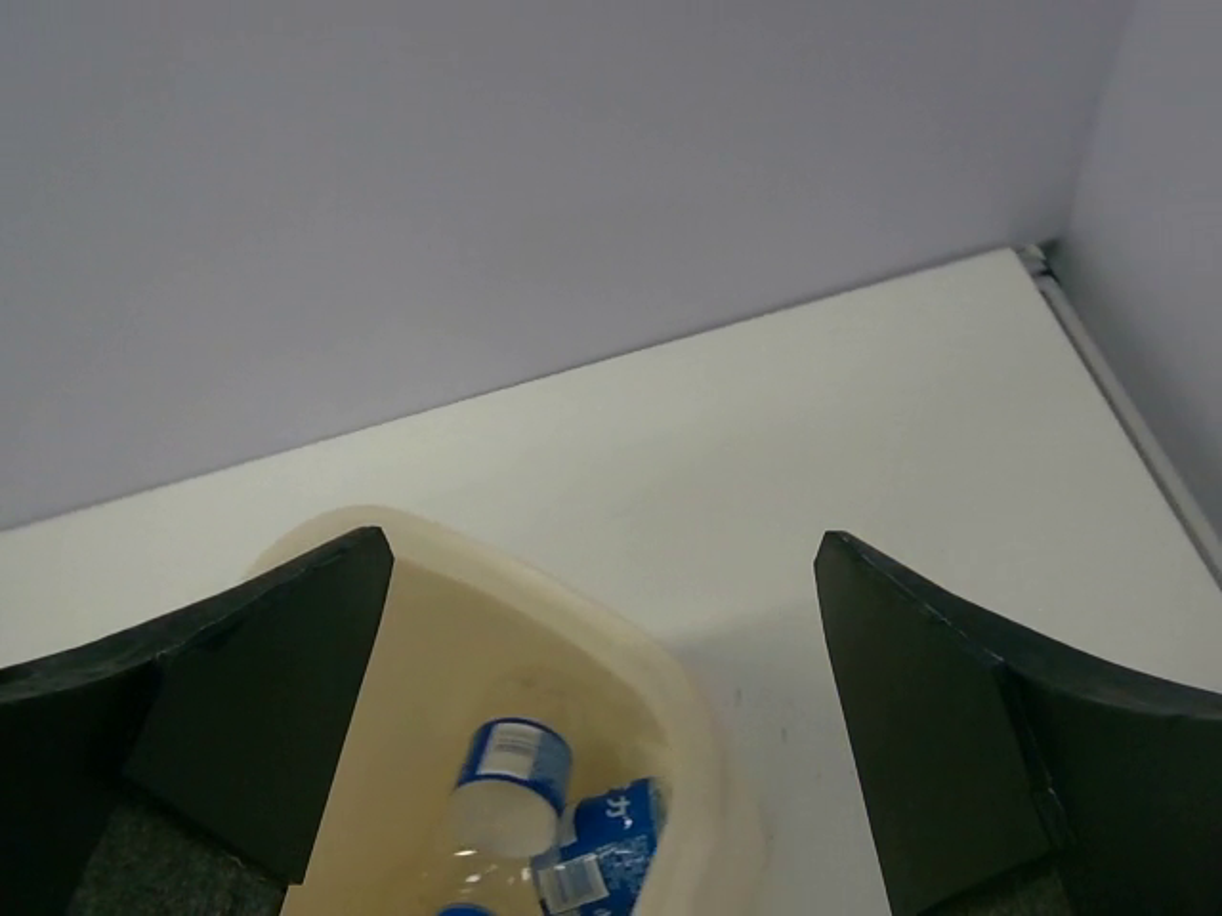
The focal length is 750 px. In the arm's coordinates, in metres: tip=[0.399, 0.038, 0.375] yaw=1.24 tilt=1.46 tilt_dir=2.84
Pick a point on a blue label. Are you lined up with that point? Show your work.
Blue label: at (520, 752)
Where the gripper would land if lowered vertically: (692, 674)
Offset right in the image ≈ -0.109 m
Offset up in the image ≈ 0.008 m, ignoring height (the point only appears below the landing spot because of the viewpoint)
Image right, in the arm's axes = (cos(yaw), sin(yaw)) = (cos(1.24), sin(1.24)) = (0.325, 0.946)
Image up, in the arm's axes = (-sin(yaw), cos(yaw)) = (-0.946, 0.325)
Move = offset right * image right + offset up * image up = -0.109 * (0.325, 0.946) + 0.008 * (-0.946, 0.325) = (-0.043, -0.101) m
Goal = tip + move = (0.399, 0.038) + (-0.043, -0.101) = (0.356, -0.063) m
Length of the move = sqrt((-0.043)^2 + (-0.101)^2) = 0.110 m
Lined up (within 0.02 m)? 0.110 >= 0.02, so no
